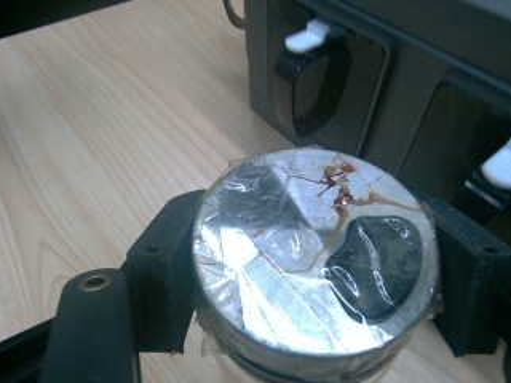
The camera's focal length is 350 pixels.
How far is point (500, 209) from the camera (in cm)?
11.8
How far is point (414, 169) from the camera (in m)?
0.178
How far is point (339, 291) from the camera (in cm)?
6.8
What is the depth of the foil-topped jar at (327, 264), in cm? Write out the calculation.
Physical span ≈ 5.3 cm
Edge pixels: (189, 264), (439, 264)
Span in pixels = 439 - 189 = 250 px
Depth = focal length × physical span / span in pixels = 350 × 5.3 / 250 = 7.4 cm
